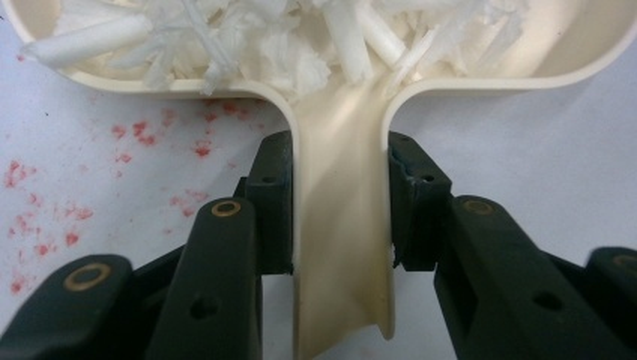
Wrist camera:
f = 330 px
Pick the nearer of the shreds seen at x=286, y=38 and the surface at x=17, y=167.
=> shreds seen at x=286, y=38
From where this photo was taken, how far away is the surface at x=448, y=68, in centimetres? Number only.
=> 9.1
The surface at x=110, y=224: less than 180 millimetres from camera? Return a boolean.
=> true
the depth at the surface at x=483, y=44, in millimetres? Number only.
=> 89
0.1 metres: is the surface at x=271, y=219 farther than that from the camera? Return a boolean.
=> false
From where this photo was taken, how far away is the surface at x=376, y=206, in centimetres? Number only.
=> 9.2
